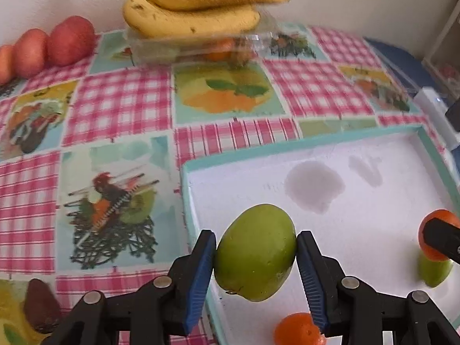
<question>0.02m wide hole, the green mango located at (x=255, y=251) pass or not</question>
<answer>No.</answer>
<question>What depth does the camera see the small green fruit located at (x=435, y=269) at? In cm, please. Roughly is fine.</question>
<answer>17cm.</answer>
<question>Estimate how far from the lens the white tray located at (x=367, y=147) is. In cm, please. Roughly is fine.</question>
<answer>25cm.</answer>
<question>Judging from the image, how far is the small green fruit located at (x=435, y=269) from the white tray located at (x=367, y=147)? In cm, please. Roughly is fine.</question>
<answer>15cm.</answer>
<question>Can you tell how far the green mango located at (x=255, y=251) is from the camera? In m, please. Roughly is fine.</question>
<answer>0.10m.</answer>
